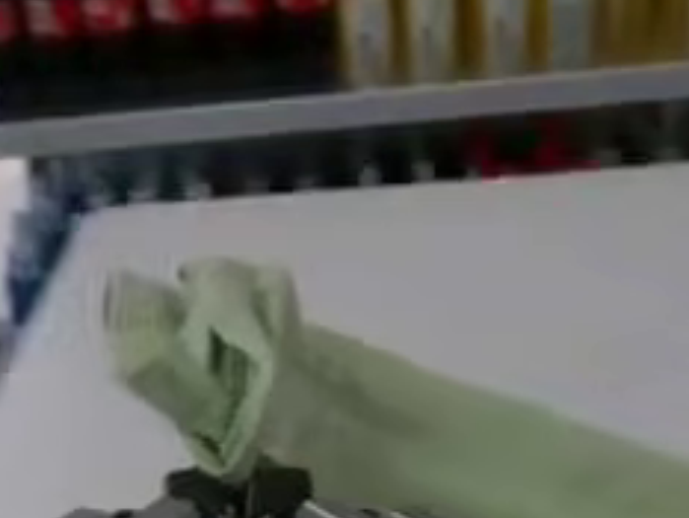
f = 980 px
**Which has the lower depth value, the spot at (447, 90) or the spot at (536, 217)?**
spot at (536, 217)

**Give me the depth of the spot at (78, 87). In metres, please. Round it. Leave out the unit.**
1.10

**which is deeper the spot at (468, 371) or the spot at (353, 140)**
spot at (353, 140)

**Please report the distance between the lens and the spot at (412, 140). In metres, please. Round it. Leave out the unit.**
1.31

